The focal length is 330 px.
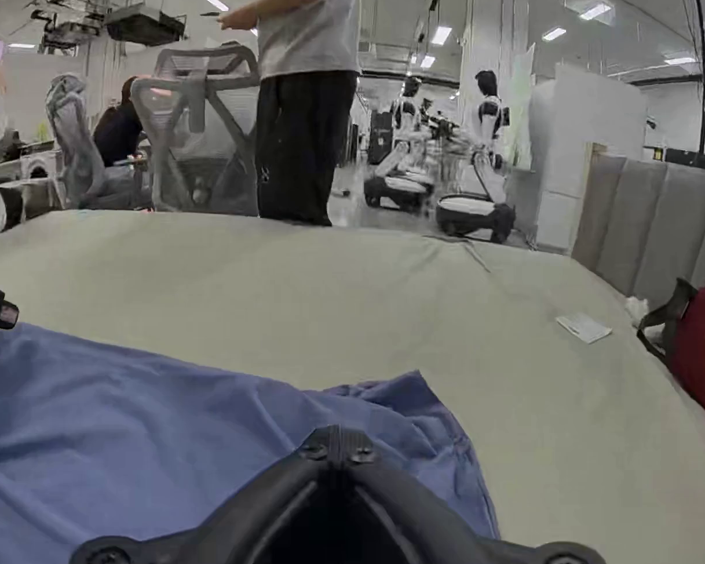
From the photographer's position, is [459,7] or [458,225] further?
[459,7]

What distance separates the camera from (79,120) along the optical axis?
3.552 feet

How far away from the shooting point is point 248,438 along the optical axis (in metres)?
0.229

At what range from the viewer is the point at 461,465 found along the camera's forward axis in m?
0.215

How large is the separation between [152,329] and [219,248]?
333mm

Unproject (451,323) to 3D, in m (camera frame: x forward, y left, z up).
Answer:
(0.476, -0.148, -0.061)

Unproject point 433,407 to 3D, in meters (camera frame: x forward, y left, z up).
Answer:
(0.283, -0.075, -0.115)

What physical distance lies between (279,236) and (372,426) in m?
0.632

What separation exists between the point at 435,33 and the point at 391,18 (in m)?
1.193

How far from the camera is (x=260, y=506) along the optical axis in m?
0.065

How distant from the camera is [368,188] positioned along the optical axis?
359.6 cm

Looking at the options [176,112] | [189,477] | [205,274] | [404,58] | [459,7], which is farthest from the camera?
[404,58]

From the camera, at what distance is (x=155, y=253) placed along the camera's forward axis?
627mm

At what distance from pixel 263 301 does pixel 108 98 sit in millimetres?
8110

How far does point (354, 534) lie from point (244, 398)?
205 millimetres

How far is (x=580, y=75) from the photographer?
80.10 inches

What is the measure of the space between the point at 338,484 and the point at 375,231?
85.9 centimetres

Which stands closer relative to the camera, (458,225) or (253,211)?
(253,211)

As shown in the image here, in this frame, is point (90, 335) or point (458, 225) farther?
point (458, 225)

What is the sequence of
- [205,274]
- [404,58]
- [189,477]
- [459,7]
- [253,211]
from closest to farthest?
[189,477]
[205,274]
[253,211]
[459,7]
[404,58]

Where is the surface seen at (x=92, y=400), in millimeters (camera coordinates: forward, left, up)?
(243, 253, -115)

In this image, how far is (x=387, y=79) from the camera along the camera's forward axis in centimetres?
651.7

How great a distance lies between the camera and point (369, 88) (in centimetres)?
647.1
